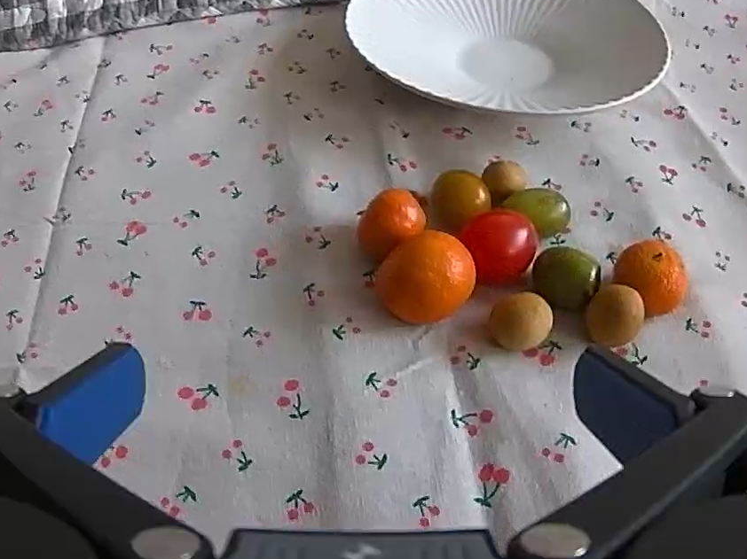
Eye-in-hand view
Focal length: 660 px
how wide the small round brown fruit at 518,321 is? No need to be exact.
Approx. 3 cm
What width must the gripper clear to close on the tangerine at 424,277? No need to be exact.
Approx. 4 cm
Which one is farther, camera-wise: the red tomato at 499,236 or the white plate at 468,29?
The white plate
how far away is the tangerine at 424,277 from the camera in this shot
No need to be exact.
Approx. 28 cm
